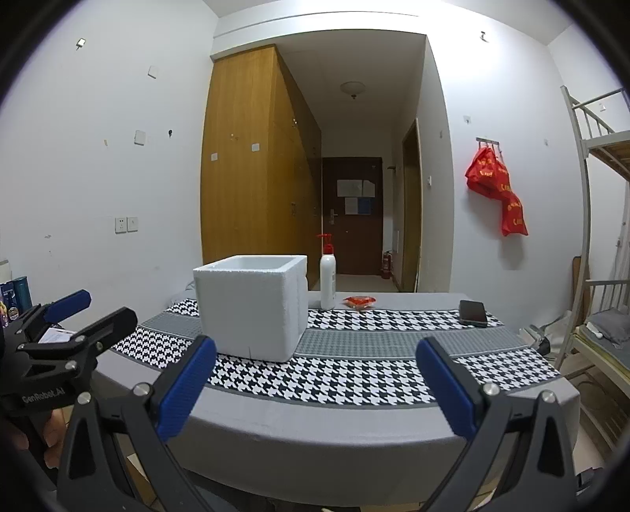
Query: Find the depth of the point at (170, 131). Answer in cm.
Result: It's 125 cm away.
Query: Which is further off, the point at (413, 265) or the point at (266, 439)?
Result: The point at (413, 265) is the farther one.
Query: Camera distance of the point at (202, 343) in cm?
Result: 10 cm.
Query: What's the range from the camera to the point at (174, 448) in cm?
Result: Close to 25 cm.
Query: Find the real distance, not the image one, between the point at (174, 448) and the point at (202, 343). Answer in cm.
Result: Roughly 34 cm.
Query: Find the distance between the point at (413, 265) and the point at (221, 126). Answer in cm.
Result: My estimate is 264 cm.
